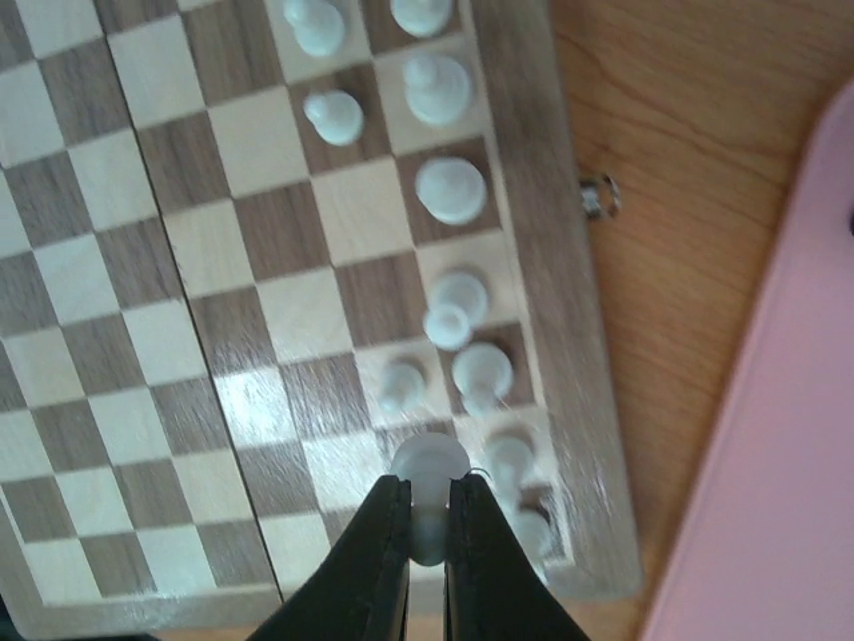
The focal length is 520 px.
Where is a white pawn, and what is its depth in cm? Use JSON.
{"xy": [334, 112], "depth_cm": 16.5}
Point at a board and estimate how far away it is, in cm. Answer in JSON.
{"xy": [218, 273], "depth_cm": 18.8}
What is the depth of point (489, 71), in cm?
16.0
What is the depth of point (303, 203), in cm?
17.8
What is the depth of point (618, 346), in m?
0.196
